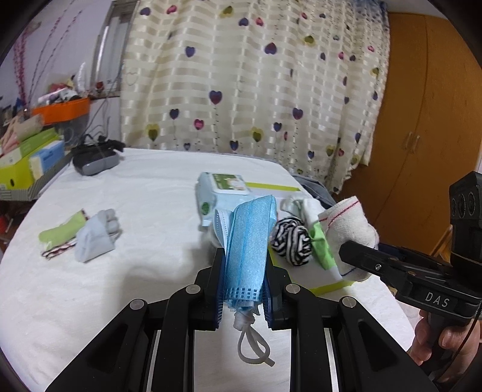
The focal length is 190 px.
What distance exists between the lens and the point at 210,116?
0.744m

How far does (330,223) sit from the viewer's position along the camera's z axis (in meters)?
0.145

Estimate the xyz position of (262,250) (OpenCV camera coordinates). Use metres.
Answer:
(0.012, 0.025, 0.103)

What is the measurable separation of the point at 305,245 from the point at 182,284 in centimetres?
19.6

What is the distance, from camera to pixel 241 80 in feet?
2.047

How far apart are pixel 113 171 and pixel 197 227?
0.307 meters

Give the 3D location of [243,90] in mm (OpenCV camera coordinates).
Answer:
(13, -472, 663)

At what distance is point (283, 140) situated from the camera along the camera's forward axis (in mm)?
891

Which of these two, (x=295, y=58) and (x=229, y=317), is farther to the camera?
(x=295, y=58)

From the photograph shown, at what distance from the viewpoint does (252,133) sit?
83.2cm

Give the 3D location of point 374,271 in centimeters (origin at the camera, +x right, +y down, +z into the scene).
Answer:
(10.1, 5.0, 10.7)

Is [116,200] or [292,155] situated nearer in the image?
[116,200]

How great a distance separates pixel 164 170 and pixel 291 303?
1.558ft

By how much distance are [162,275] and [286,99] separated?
836 mm

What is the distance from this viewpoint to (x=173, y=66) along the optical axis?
525 millimetres

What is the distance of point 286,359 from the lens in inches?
6.14

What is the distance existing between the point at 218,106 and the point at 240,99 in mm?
105

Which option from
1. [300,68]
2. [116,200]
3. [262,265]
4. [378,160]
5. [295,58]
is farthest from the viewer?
[378,160]

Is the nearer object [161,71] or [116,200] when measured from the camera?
[116,200]

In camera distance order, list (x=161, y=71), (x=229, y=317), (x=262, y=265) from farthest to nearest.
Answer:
(x=161, y=71) → (x=229, y=317) → (x=262, y=265)

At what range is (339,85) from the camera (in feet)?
2.370

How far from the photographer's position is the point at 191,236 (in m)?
0.300

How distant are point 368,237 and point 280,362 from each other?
0.549ft
